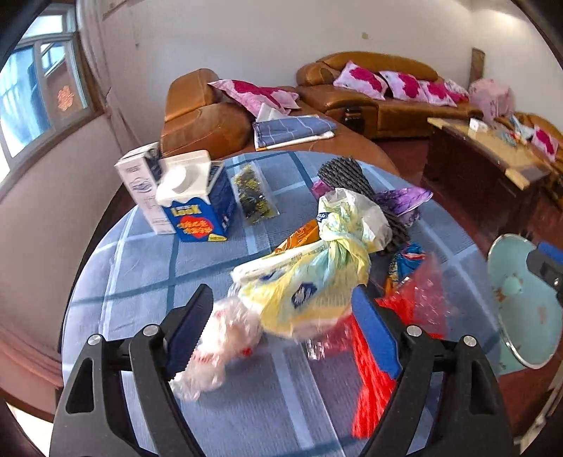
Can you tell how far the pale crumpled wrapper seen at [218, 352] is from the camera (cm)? ~14.2 centimeters
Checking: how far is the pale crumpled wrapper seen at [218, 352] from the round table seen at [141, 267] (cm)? ~18.7 centimeters
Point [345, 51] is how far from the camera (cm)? ~177.6 centimeters
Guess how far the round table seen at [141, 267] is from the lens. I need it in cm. ~25.1 centimeters
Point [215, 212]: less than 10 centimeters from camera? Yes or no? No
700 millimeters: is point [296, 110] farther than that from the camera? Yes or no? Yes
